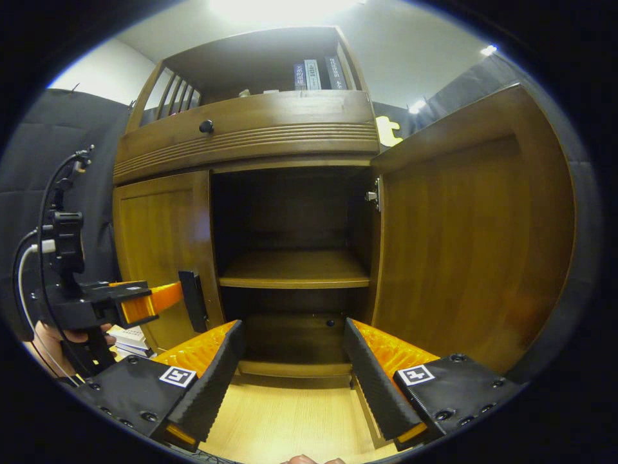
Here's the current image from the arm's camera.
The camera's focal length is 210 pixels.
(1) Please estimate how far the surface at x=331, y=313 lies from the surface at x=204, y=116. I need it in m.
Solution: Approximately 0.766 metres.
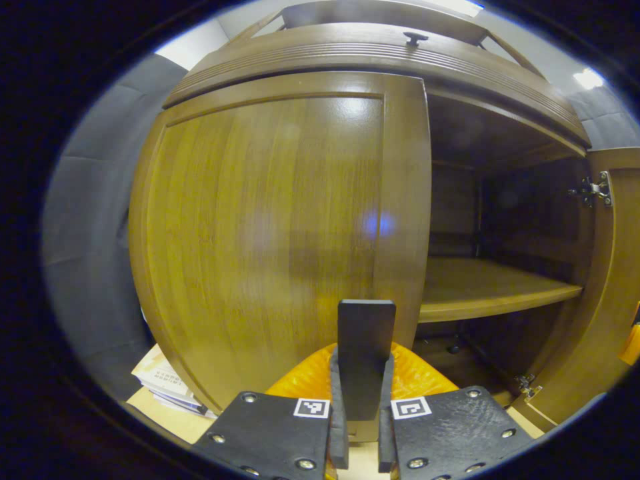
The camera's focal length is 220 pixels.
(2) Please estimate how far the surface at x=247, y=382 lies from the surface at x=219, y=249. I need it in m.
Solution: Approximately 0.174 metres.
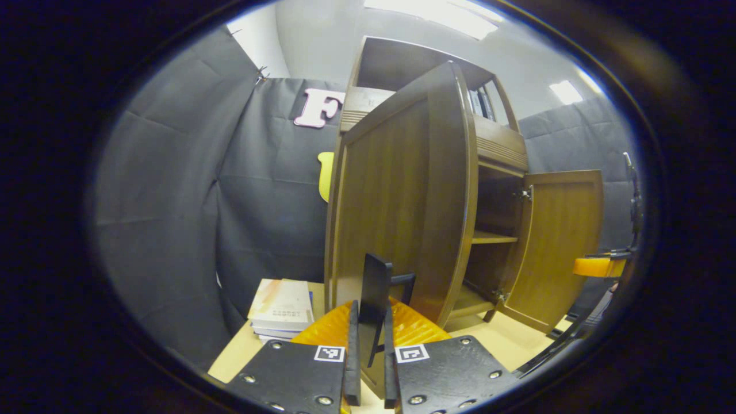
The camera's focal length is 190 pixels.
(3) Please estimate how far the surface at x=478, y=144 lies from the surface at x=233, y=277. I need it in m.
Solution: Approximately 1.257 metres.
